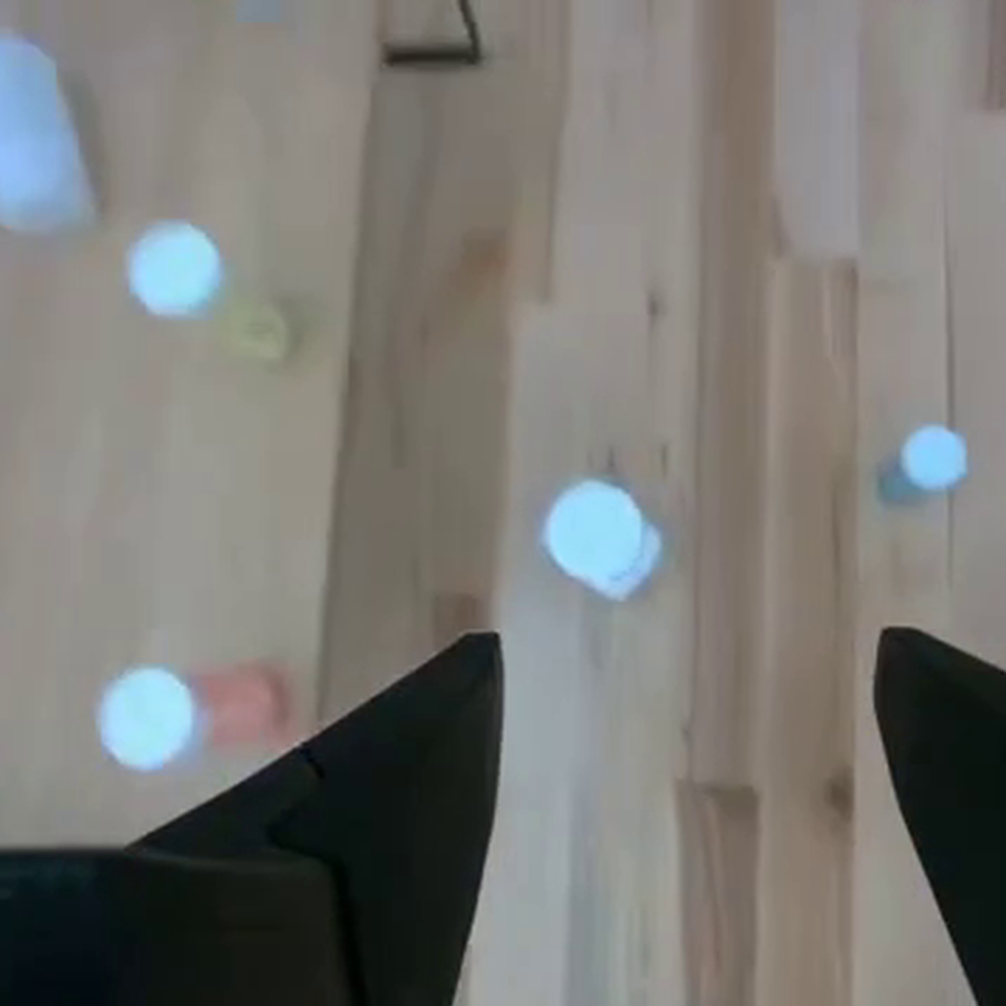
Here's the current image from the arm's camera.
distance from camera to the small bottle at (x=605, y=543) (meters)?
Around 0.364 m

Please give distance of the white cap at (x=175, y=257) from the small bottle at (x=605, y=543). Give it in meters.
Around 0.183 m

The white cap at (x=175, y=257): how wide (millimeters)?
Around 27 mm

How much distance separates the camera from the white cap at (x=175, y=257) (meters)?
Around 0.261 m

